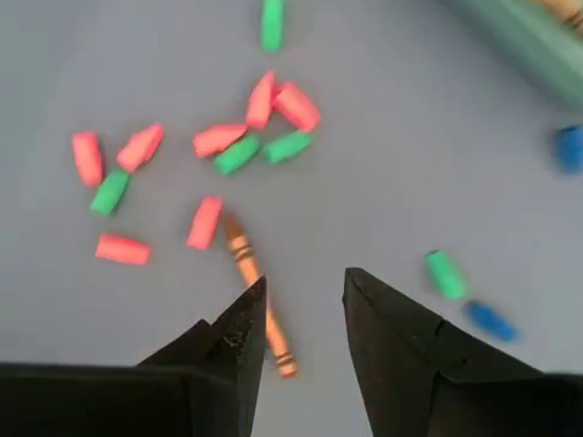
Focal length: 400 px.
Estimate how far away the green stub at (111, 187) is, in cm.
20.4
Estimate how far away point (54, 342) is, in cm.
21.9
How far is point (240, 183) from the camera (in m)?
0.207
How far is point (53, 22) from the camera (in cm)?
19.6
